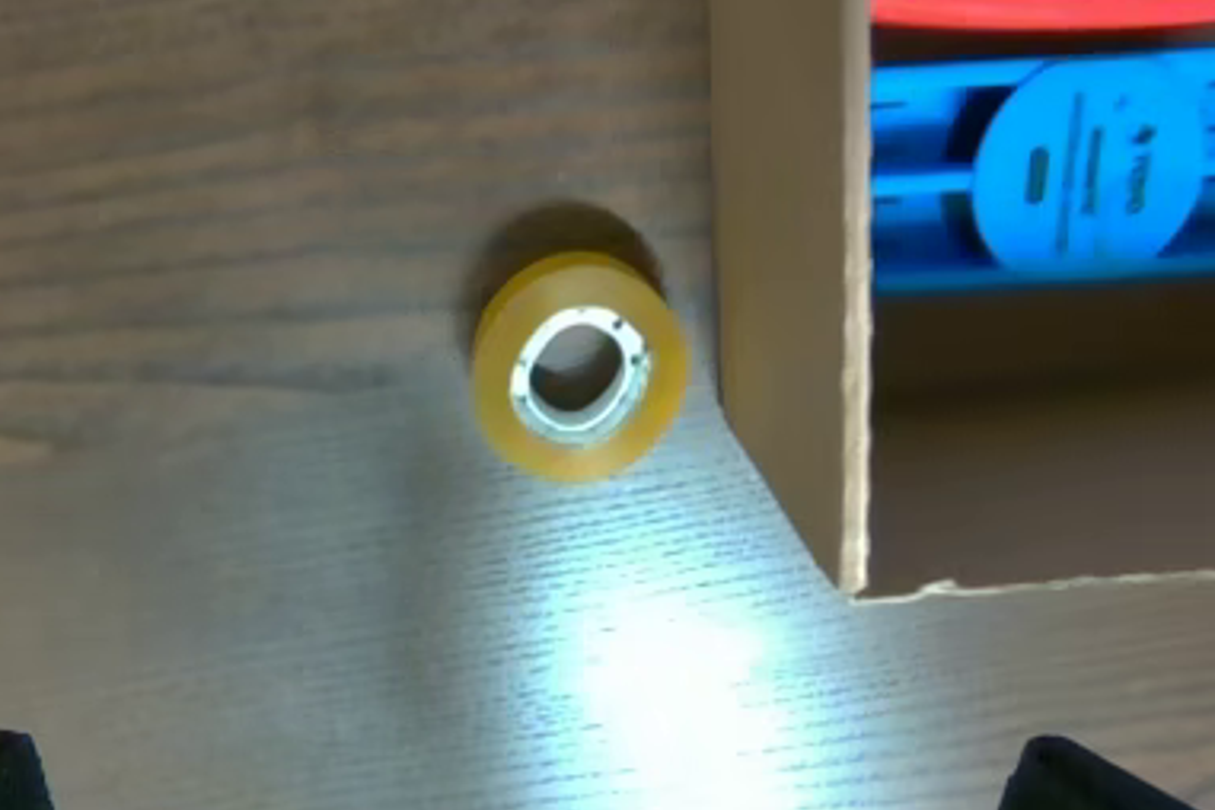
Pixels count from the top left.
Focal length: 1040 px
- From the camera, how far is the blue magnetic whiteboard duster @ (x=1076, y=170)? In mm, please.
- 236 millimeters
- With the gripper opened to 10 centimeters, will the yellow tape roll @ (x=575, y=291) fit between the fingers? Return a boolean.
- true
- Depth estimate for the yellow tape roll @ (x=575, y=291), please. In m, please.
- 0.25 meters
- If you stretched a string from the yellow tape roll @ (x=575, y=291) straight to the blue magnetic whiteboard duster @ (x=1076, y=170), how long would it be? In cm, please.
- 12 centimeters
